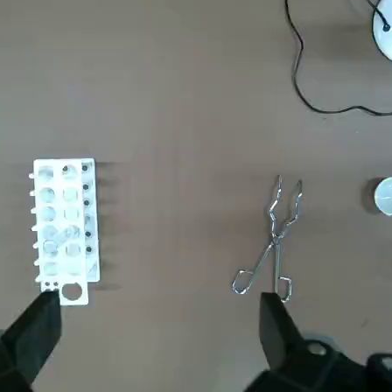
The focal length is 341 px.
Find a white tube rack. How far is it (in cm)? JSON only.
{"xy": [67, 219], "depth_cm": 50.4}
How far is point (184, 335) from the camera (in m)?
0.634
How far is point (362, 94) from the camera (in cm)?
59.5
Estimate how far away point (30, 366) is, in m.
0.113
